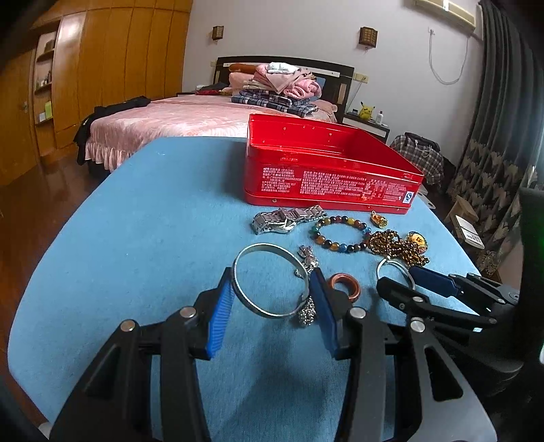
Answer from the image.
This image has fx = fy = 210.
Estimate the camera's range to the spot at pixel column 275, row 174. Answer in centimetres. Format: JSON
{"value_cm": 21.5}
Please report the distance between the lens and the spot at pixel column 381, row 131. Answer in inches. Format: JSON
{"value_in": 65.8}
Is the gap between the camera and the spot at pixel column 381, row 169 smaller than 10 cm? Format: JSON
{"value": false}
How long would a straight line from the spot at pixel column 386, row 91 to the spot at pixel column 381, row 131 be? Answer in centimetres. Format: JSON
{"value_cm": 60.7}
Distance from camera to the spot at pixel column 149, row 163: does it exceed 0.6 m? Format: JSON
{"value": false}
